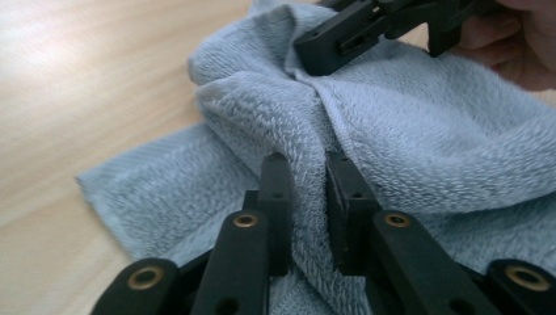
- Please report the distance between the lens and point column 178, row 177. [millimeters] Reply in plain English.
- 123mm from the camera.
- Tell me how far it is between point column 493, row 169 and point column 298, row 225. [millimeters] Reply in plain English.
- I get 63mm.
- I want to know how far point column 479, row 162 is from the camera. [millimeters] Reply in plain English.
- It's about 90mm away.
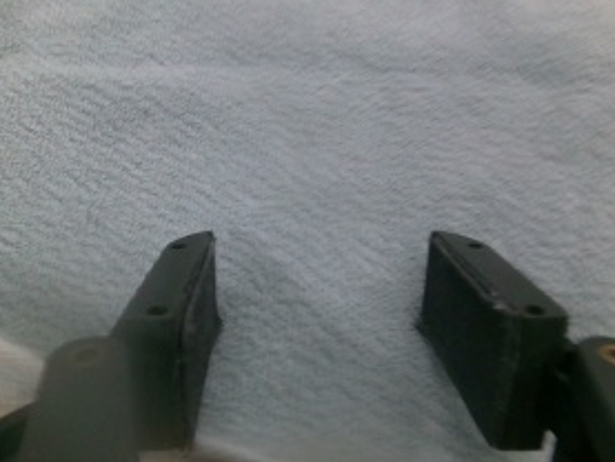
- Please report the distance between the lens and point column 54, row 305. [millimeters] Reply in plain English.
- 112mm from the camera.
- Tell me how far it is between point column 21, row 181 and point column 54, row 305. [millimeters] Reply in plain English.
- I get 41mm.
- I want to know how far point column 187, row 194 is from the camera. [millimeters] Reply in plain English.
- It's about 132mm away.
